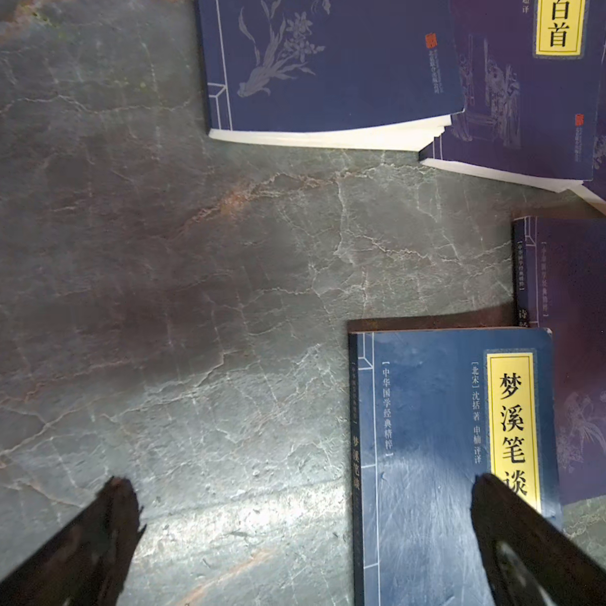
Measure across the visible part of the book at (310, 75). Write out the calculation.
True span: about 12.8 cm
Edges: (205, 75), (457, 75)
Span in pixels = 457 - 205 = 252 px
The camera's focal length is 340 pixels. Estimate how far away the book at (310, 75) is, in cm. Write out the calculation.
Distance = focal length * true span / span in pixels = 340 * 12.8 / 252 = 17.3 cm
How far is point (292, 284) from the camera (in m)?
0.18
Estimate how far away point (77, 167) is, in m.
0.15
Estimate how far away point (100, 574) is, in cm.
8.1
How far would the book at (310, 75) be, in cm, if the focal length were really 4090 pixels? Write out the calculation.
Distance = focal length * true span / span in pixels = 4090 * 12.8 / 252 = 207.7 cm
